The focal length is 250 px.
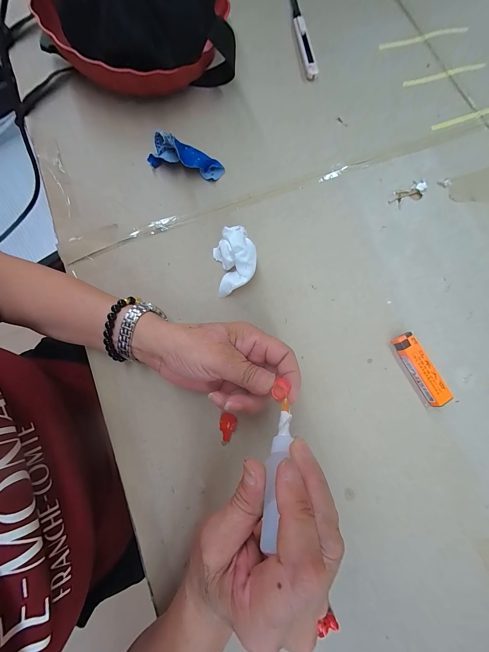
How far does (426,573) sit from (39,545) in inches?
13.28

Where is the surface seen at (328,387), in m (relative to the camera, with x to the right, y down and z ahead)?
(0.090, 0.067, 0.278)

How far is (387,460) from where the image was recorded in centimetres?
26.7

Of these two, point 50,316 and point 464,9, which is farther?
point 464,9

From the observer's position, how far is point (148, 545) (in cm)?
24.7

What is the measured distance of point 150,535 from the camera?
247 millimetres

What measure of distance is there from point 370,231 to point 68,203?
14.86 inches

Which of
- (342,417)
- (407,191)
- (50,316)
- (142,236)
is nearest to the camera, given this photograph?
(50,316)

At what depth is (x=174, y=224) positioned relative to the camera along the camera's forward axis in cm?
30.8

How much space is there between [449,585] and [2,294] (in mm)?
518

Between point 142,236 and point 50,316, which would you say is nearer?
point 50,316

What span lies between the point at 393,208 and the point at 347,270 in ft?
0.353

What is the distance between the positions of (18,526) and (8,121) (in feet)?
2.735

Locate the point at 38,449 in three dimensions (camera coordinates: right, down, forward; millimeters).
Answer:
(-172, 102, 199)

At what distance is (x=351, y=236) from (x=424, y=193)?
11.5 centimetres

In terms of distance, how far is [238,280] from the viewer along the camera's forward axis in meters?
0.276

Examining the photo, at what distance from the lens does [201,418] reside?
0.866 ft

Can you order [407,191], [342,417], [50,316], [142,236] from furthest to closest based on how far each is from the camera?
[407,191]
[142,236]
[342,417]
[50,316]

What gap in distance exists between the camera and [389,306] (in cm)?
30.6

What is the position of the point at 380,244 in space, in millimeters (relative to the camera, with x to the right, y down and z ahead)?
(164, -99, 322)

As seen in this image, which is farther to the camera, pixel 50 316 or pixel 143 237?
pixel 143 237

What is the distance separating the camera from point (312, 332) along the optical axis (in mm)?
290

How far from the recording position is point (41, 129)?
0.337 meters
